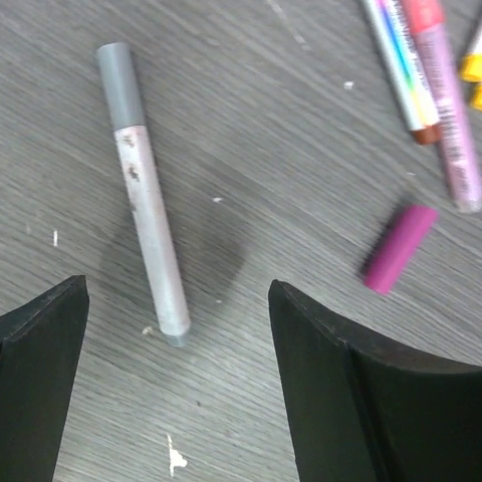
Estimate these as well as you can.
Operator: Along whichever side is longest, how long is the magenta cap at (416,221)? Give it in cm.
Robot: ~4.1 centimetres
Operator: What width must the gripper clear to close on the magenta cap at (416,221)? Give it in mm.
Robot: ~12 millimetres
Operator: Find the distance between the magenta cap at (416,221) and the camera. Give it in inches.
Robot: ~6.5 inches
